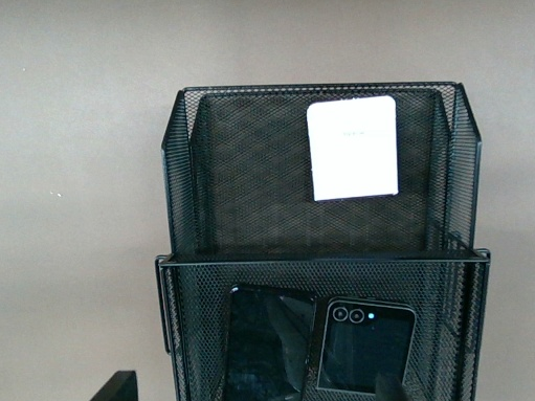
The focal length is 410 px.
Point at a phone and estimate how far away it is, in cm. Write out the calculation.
Pixel: (271, 318)
Edge pixels: (227, 366), (305, 374)
Apparent size = √((305 - 227)² + (374 - 366)²) = 78 px
Physical size ≈ 6.7 cm
Distance = focal length · physical size / apparent size = 410 · 6.7 / 78 = 35.2 cm
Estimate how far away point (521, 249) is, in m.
0.438
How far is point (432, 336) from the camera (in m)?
0.403
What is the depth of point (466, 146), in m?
0.318
